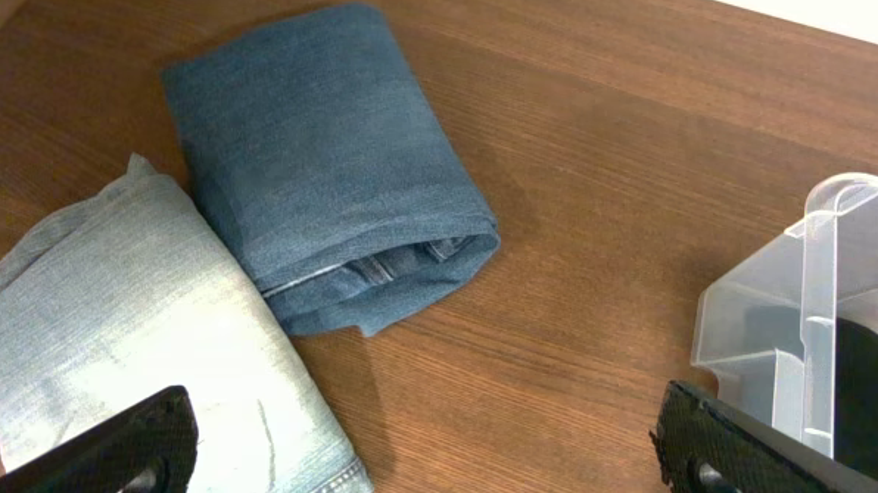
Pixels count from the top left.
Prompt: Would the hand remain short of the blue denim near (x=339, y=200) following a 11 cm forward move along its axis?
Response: yes

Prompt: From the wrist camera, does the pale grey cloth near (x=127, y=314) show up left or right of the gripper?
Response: left

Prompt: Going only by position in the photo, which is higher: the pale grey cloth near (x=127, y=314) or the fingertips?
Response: the pale grey cloth near (x=127, y=314)

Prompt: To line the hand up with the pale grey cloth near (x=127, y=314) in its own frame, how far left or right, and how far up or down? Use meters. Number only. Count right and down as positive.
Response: (-0.184, 0.094)

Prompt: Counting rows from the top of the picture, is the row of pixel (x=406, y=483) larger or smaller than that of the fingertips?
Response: larger

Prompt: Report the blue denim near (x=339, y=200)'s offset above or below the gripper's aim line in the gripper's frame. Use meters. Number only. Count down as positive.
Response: 0.043

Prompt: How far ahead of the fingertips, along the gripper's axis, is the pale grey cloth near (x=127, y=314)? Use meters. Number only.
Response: 0.168

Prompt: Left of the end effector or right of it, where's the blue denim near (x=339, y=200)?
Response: left

